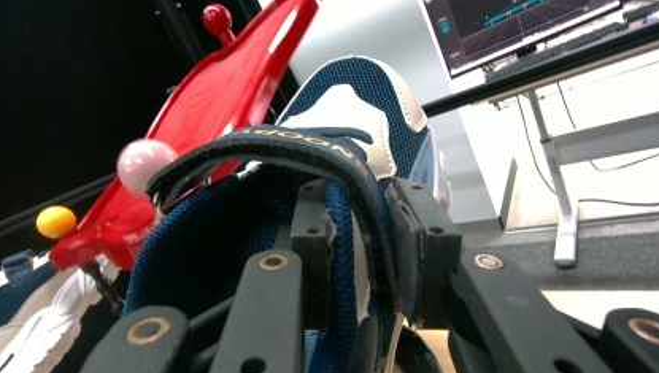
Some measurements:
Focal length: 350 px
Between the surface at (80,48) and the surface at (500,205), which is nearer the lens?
The surface at (80,48).
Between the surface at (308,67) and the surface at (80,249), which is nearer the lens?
The surface at (80,249).
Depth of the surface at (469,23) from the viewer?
4.6 feet.
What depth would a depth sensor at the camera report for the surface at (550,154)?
4.8 feet.
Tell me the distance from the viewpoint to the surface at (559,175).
4.9 feet.
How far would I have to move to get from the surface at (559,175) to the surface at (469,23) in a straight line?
2.5 feet.
